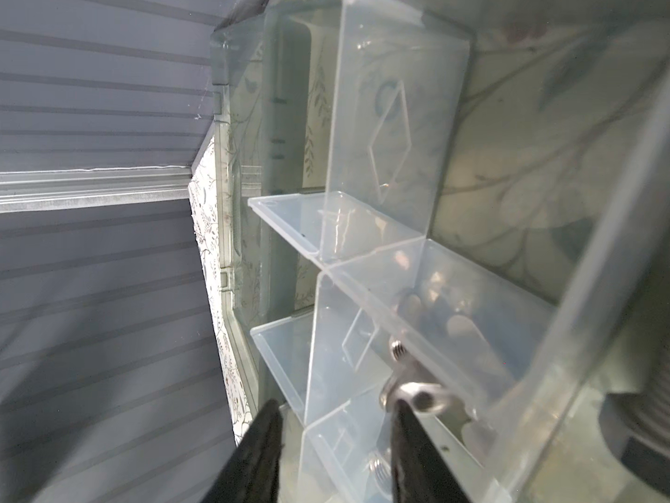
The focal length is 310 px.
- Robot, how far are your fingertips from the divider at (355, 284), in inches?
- Close to 1.5 inches.
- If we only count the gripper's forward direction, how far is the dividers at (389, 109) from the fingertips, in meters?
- About 0.039 meters.
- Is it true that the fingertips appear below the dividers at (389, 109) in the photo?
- Yes.
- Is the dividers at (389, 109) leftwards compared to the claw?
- no
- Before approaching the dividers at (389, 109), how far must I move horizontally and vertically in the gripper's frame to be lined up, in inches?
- Move the gripper 0.7 inches to the right and 3.0 inches up.
